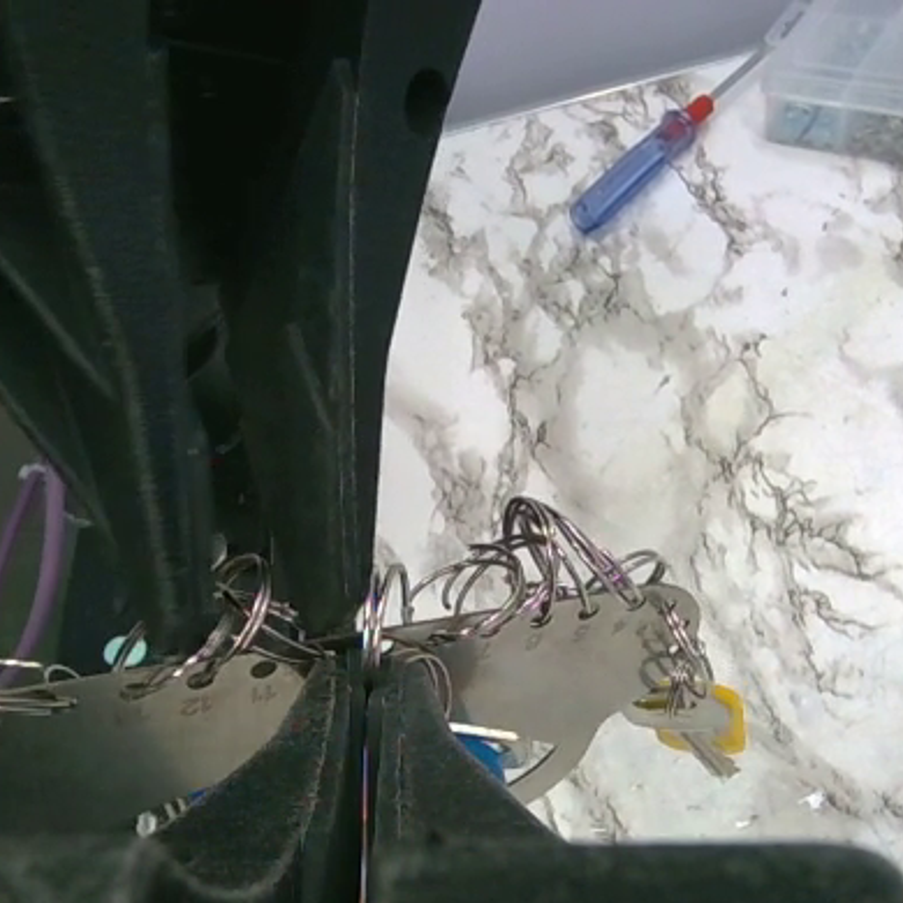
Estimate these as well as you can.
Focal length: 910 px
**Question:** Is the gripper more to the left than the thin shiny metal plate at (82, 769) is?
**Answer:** nope

